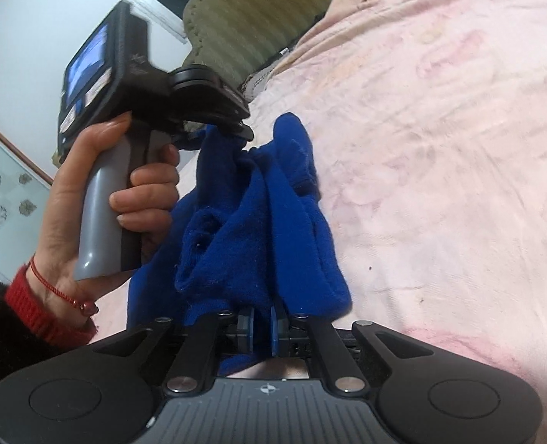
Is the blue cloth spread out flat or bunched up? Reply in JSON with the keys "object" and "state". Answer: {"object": "blue cloth", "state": "bunched up"}
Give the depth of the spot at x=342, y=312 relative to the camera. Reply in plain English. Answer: The camera is 12.0 cm from the spot at x=342, y=312.
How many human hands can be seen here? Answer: One hand
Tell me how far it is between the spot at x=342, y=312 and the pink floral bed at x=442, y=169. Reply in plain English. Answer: Looks like 9.0 cm.
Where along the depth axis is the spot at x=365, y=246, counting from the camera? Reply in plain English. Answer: 14.1 cm.
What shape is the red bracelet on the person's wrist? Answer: It is a thin, rounded loop that goes around the wrist.
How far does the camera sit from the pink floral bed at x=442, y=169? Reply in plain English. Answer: Maybe 12.9 cm.
